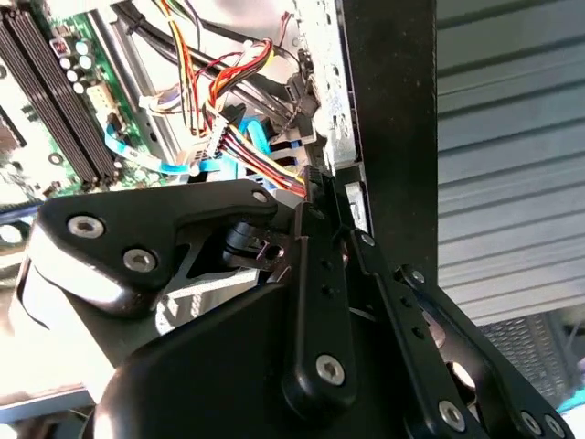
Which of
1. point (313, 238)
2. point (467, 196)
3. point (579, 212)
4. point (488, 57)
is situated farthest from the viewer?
point (579, 212)

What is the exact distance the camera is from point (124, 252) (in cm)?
7.3

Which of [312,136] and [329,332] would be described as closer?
[329,332]

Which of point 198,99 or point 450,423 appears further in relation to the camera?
point 198,99

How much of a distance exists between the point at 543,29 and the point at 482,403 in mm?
344

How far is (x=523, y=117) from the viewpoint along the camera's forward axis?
13.84 inches

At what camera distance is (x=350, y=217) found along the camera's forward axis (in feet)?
0.453

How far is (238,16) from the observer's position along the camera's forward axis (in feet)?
0.915

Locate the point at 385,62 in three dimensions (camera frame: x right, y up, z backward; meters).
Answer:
(0.037, 0.061, -0.143)

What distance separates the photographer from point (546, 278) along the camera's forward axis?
486mm

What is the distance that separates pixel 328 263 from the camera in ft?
0.315

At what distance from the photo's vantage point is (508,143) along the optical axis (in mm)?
366

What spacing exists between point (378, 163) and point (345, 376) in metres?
0.119

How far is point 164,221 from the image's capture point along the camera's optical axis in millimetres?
85

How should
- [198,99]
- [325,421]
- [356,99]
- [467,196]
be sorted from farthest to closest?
[467,196] → [198,99] → [356,99] → [325,421]

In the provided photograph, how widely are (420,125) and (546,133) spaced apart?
291 mm

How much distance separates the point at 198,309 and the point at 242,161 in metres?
0.163

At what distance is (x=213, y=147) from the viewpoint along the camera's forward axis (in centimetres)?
15.7

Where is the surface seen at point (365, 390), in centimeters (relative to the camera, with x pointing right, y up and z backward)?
(1.5, -3.5, -7.3)

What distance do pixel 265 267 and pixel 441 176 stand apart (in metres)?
0.320

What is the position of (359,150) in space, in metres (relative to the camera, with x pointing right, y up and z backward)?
(0.031, 0.031, -0.166)

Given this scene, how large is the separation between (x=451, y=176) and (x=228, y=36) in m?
0.260

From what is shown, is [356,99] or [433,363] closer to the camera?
[433,363]
